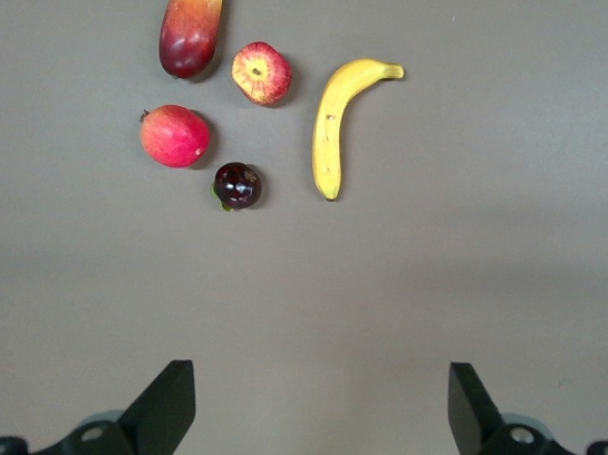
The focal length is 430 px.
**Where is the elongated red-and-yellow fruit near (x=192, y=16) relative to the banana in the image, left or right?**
left

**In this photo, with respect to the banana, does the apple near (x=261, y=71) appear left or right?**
left

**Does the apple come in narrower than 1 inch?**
no

